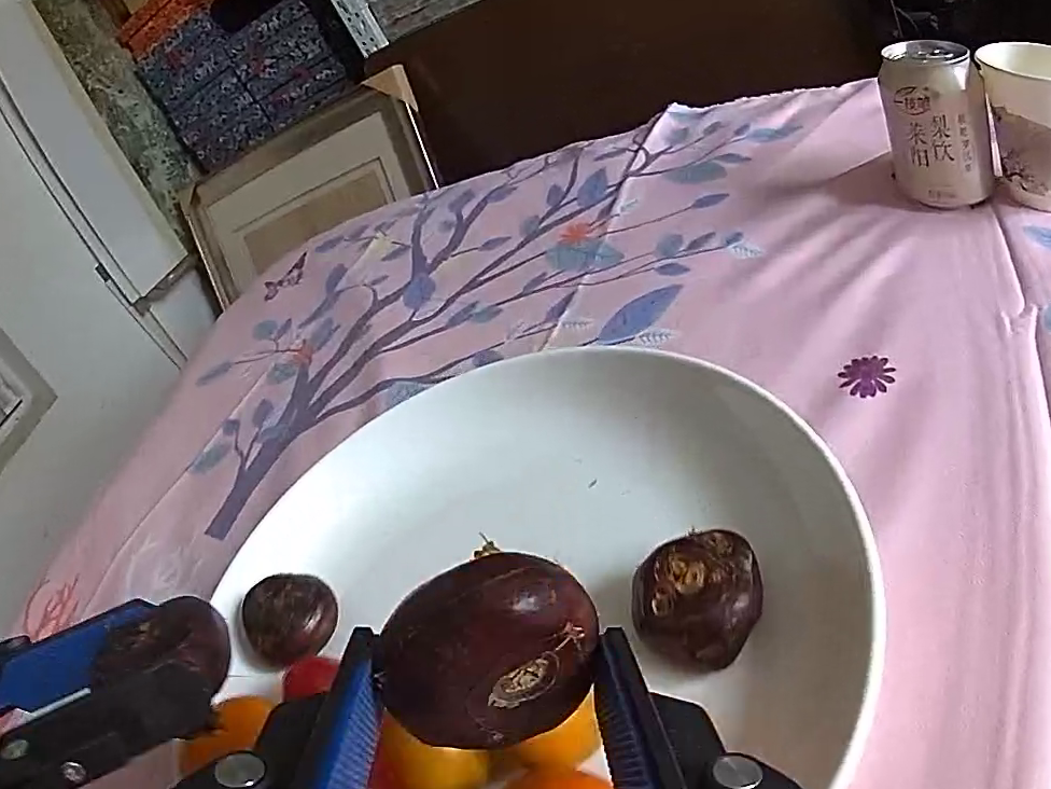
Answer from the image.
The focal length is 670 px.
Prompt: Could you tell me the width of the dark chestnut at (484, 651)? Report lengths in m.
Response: Roughly 0.038 metres.

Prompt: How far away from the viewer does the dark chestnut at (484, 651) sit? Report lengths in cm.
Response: 10.9 centimetres or so.

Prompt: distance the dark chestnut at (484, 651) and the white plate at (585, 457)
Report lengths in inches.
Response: It comes to 6.7 inches.

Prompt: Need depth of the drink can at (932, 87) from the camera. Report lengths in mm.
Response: The camera is 244 millimetres from the drink can at (932, 87).

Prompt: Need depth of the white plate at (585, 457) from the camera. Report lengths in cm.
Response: Looks like 27.0 centimetres.

